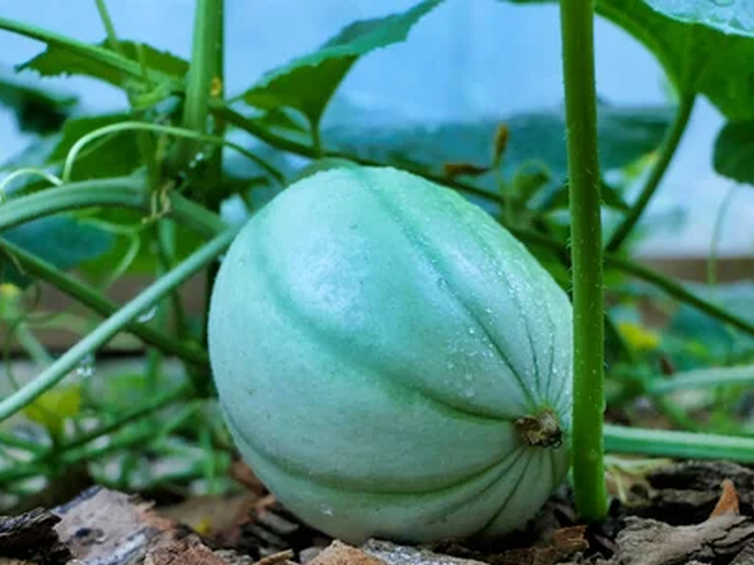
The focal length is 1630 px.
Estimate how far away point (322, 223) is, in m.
0.58
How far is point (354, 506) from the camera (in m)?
0.58
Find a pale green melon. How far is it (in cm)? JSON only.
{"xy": [393, 360], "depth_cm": 55.7}
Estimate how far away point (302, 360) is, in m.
0.56
